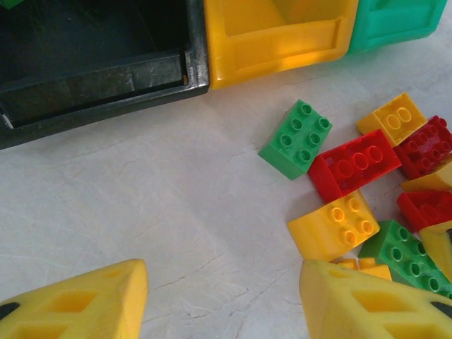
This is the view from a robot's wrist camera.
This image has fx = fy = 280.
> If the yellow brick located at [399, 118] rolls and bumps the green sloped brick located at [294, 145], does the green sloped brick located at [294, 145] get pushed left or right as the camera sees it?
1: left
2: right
1
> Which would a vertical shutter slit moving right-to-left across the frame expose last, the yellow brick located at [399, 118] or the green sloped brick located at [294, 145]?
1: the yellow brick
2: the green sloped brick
2
